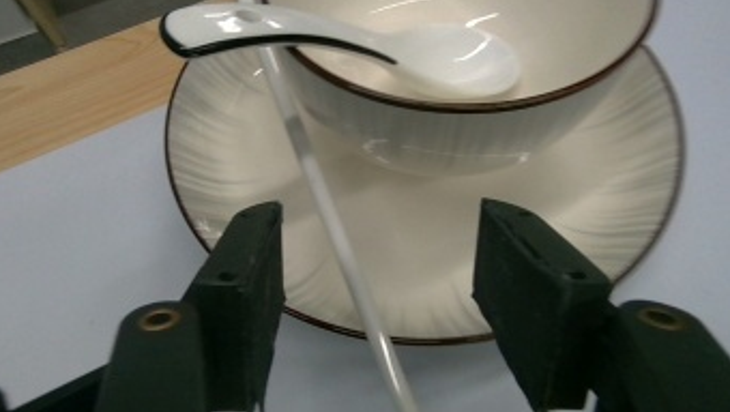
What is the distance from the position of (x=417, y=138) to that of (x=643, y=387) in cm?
7.8

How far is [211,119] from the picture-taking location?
17.9 cm

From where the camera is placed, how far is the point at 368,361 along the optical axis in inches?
6.02

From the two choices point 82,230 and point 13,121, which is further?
point 13,121

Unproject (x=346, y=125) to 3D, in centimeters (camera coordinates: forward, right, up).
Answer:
(13.0, -0.5, 2.2)

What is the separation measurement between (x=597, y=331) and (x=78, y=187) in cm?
19.8

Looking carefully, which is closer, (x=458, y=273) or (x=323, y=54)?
(x=323, y=54)

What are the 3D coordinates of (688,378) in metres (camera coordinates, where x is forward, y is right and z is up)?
(0.059, 0.039, -0.021)

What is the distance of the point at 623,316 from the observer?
0.227 ft

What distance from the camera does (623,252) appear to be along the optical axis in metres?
0.142

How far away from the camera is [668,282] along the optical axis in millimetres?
166

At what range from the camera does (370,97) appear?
0.115m

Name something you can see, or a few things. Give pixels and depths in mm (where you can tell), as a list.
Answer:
- white spoon [361, 43]: 136 mm
- saucer [632, 168]: 163 mm
- stick [336, 219]
- bowl [574, 18]: 163 mm

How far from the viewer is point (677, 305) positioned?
0.532 ft

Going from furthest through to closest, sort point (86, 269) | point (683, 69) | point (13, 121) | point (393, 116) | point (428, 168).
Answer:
point (13, 121)
point (683, 69)
point (86, 269)
point (428, 168)
point (393, 116)

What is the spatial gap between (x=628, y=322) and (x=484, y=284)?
34 millimetres

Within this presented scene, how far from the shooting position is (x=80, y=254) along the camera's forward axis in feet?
0.570

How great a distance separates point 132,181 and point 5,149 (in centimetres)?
9.7
